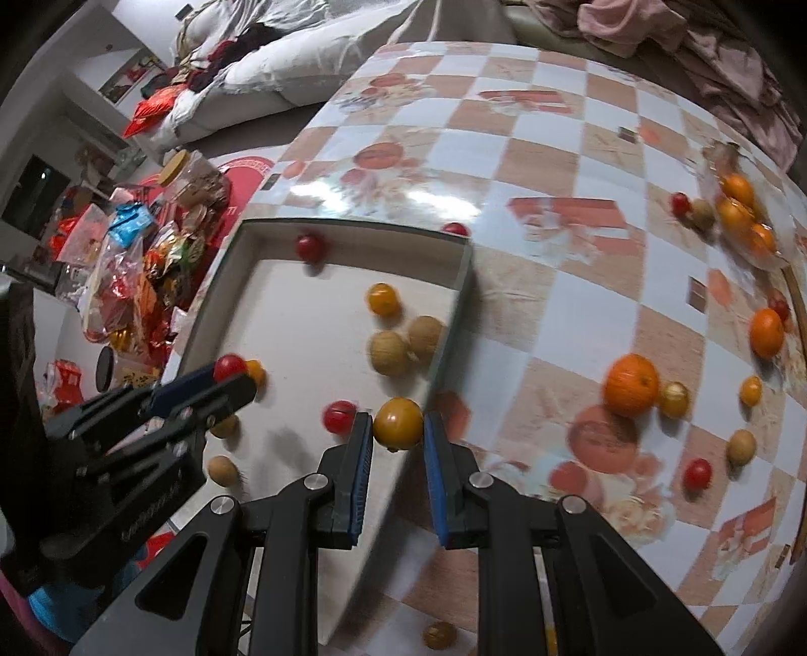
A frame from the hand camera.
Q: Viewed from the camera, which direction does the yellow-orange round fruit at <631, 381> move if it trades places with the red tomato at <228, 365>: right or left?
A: Left.
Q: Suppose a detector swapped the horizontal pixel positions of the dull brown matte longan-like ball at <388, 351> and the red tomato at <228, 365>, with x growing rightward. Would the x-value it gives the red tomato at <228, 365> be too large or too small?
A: Too large.
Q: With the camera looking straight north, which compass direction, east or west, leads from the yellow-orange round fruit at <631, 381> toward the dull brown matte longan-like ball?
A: West.
